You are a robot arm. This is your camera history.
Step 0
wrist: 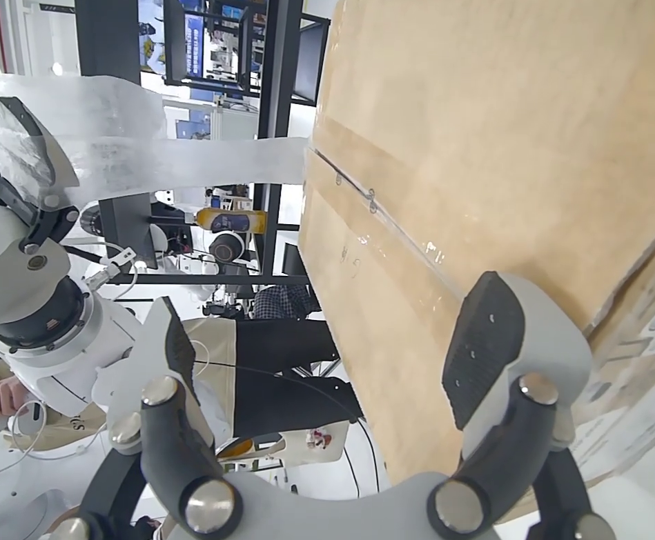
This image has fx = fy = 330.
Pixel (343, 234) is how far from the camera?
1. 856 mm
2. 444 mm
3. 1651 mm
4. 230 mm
4.
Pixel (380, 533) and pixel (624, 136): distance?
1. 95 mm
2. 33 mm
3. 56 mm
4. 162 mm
1.
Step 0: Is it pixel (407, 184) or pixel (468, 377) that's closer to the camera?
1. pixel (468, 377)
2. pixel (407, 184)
1.
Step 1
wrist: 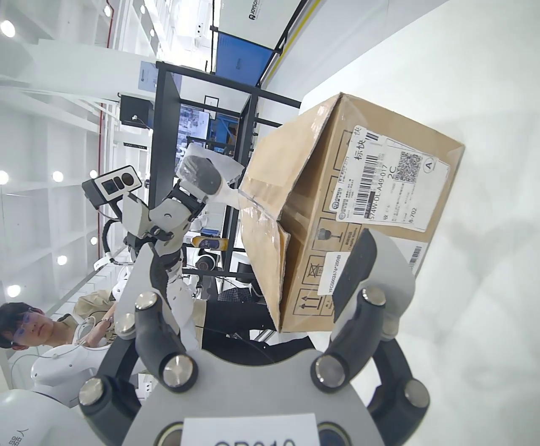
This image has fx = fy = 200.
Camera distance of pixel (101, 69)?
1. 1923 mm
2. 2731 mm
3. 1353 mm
2.
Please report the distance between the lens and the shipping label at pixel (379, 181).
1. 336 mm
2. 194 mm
2.
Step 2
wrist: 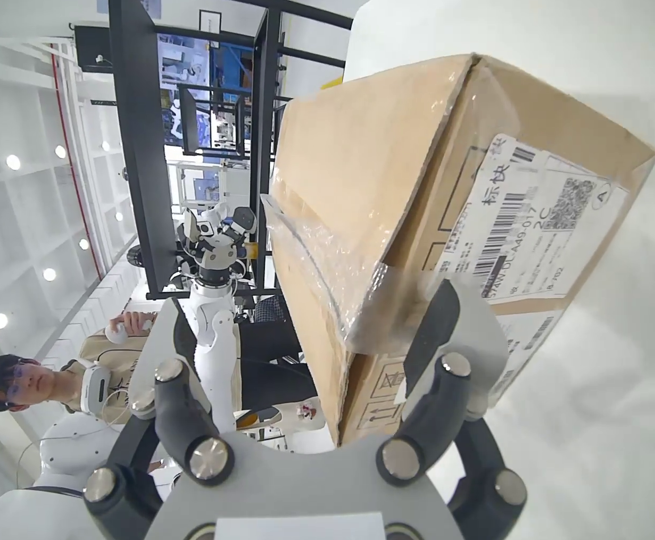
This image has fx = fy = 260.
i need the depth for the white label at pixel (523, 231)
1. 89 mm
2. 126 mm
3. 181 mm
2.
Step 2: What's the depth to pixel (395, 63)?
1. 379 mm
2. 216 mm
1.
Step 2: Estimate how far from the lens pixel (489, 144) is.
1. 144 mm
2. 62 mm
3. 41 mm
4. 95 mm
4.
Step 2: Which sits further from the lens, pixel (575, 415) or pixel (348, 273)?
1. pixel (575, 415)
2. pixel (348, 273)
1.
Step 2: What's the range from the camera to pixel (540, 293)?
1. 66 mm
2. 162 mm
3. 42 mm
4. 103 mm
2.
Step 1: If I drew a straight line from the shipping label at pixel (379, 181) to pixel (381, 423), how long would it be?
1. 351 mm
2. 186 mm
2.
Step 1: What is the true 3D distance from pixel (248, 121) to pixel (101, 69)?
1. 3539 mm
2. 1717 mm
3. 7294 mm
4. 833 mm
1.
